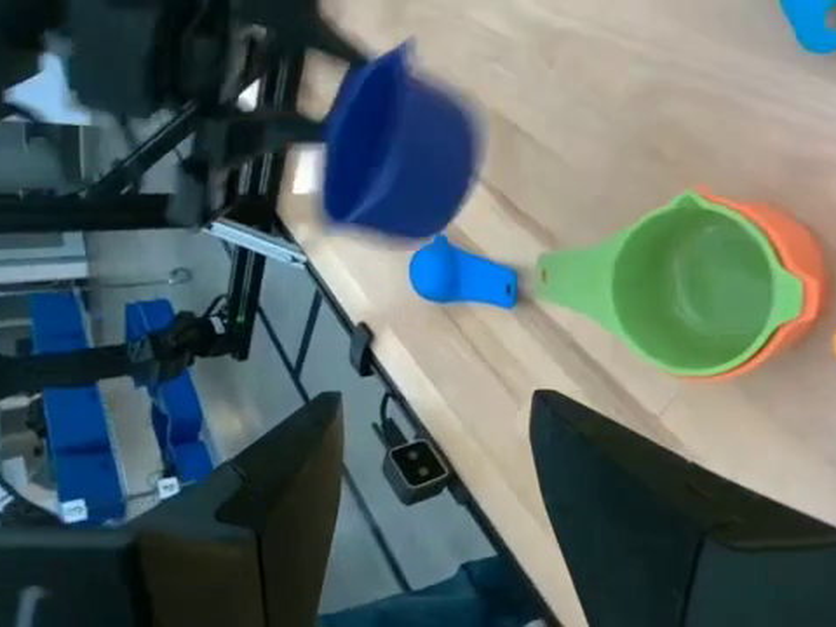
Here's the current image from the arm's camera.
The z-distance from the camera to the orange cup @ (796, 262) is 22.4 cm.
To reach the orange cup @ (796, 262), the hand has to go right.
